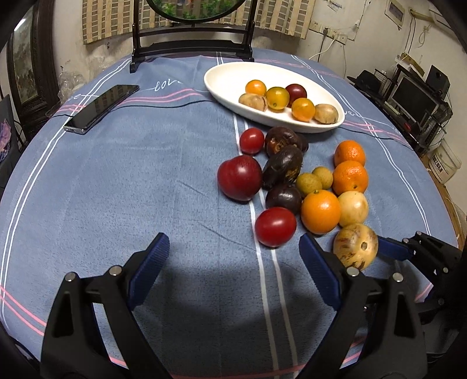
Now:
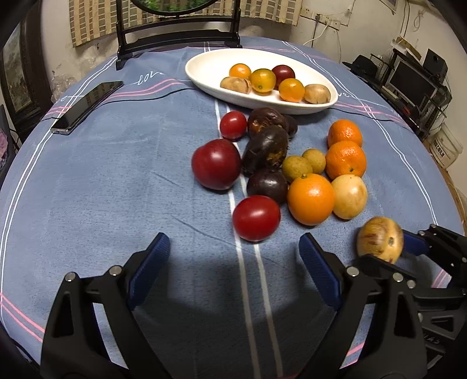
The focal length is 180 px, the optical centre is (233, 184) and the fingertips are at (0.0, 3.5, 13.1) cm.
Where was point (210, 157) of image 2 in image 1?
[236, 171]
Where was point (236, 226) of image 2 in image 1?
[258, 233]
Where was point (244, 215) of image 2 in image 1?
[265, 224]
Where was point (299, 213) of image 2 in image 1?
[311, 224]
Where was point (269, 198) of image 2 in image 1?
[287, 210]
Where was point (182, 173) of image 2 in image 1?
[206, 183]
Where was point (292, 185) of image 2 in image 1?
[306, 199]
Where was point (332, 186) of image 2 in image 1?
[339, 201]
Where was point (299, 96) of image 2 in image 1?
[310, 115]
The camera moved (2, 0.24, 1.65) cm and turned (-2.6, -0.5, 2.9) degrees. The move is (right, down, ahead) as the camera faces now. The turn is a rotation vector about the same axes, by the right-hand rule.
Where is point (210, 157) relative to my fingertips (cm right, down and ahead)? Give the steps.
Same point in image 1: (236, 171)
Lens distortion: small
Corrected for the turn = (236, 171) rotated by (2.6, 0.5, -2.9) degrees = (237, 163)
Shift in x = 237 − 210 = 27 px
Pixels from centre = 237 − 233 = 4 px
Depth = (focal length × move right − pixels from centre × move ahead) ÷ shift = (180 × 2 − 4 × 1.65) ÷ 27 = (360 − 6.6) ÷ 27 = 353.4 ÷ 27 = 13.1 cm
Right of the camera = (x − centre x) × depth ÷ focal length = (210 − 233) × 13.1 ÷ 180 = -1.7 cm
Down from the camera = (y − centre y) × depth ÷ focal length = (157 − 184) × 13.1 ÷ 180 = -2.0 cm
Offset = (right, down, depth) − fingertips = (-1.7, -2.0, 13.1) − (0.0, 3.5, 13.1) = (-1.7, -5.5, 0.0) cm
Would closing now pinch that exact spot? no
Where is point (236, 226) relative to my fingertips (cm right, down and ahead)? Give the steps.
Same point in image 1: (258, 233)
Lens distortion: small
Corrected for the turn = (258, 233) rotated by (2.6, 0.5, -2.9) degrees = (262, 223)
Shift in x = 262 − 236 = 26 px
Pixels from centre = 262 − 233 = 29 px
Depth = (focal length × move right − pixels from centre × move ahead) ÷ shift = (180 × 2 − 29 × 1.65) ÷ 26 = (360 − 47.85) ÷ 26 = 312.15 ÷ 26 = 12.0 cm
Right of the camera = (x − centre x) × depth ÷ focal length = (236 − 233) × 12.0 ÷ 180 = 0.2 cm
Down from the camera = (y − centre y) × depth ÷ focal length = (226 − 184) × 12.0 ÷ 180 = 2.8 cm
Offset = (right, down, depth) − fingertips = (0.2, 2.8, 12.0) − (0.0, 3.5, 13.1) = (0.2, -0.7, -1.1) cm
Would closing now pinch that exact spot? yes
